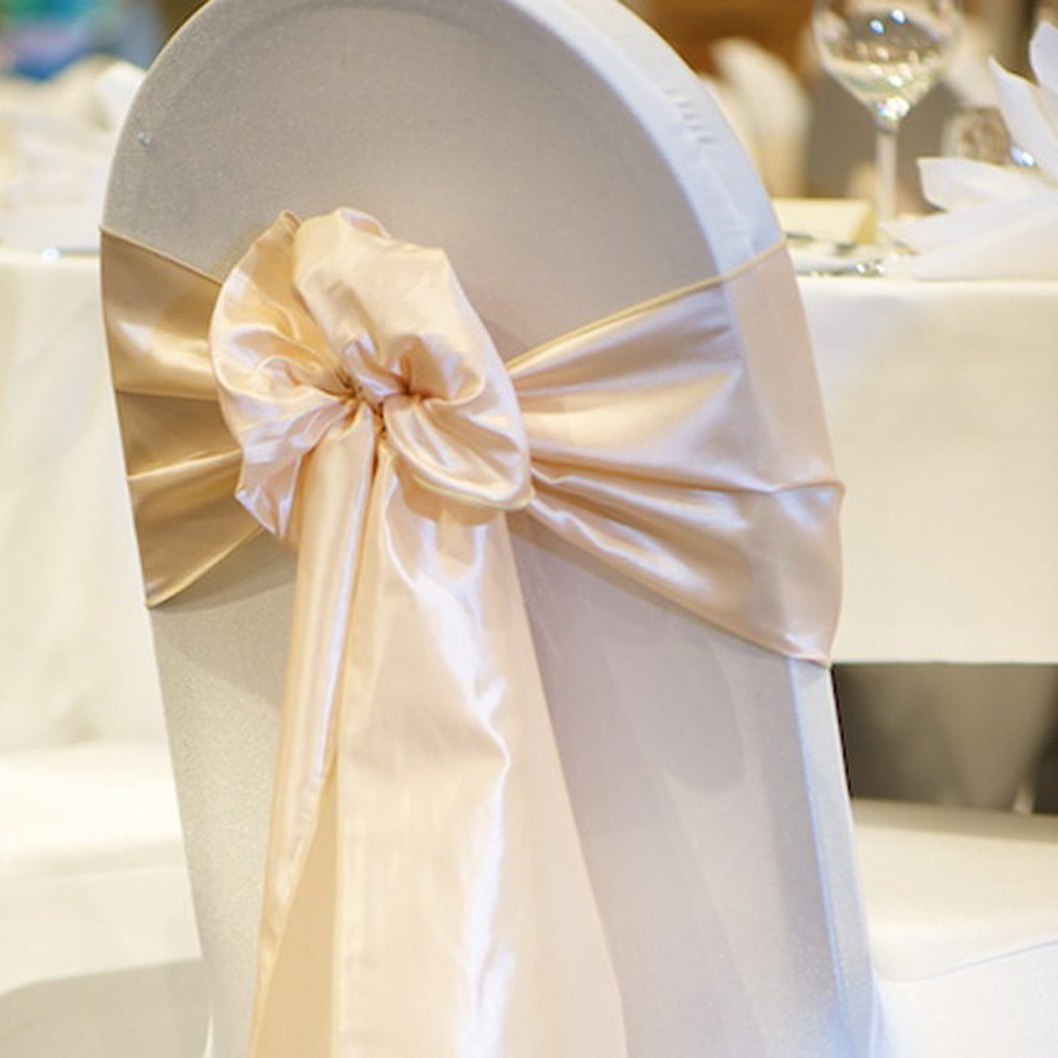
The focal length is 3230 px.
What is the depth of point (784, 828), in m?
1.857
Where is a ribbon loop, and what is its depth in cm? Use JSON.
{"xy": [359, 359], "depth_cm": 186.0}
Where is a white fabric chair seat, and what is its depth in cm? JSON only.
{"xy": [43, 812], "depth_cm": 241.3}
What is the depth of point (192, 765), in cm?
208.0
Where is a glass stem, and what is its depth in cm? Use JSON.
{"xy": [885, 175], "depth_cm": 254.0}
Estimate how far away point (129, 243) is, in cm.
200.2
